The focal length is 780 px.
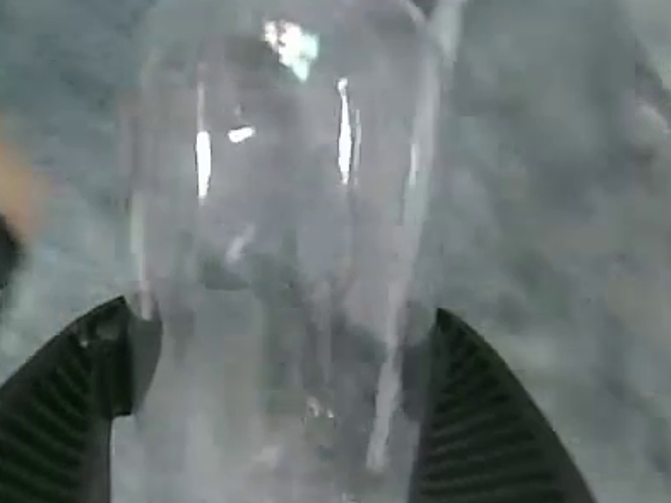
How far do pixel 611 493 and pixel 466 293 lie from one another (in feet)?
0.176

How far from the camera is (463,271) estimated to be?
0.470 feet

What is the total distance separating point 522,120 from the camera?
0.437 feet

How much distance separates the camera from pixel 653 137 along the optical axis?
0.134m

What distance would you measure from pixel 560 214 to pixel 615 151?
0.045 feet

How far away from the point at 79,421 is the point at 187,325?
1.31 inches

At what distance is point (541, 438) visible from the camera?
10.2cm

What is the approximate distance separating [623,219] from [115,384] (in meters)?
0.089

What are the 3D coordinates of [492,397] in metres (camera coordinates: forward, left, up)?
(0.110, -0.021, -0.019)

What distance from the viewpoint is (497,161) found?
0.136 m

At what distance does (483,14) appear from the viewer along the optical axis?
12.4cm

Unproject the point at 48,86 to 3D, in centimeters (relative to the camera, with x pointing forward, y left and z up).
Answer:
(12.3, 4.7, 2.7)

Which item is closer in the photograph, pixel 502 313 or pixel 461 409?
pixel 461 409

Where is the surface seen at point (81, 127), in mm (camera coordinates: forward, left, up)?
(127, 43, 21)

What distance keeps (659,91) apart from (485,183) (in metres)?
0.031

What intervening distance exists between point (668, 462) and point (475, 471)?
82 millimetres

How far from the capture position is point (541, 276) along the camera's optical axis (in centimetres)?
14.5

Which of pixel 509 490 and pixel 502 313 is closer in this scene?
pixel 509 490

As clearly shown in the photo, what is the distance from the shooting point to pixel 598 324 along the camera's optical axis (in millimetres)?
149

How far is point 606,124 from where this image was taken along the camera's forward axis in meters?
0.133

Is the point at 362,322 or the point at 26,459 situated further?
the point at 362,322
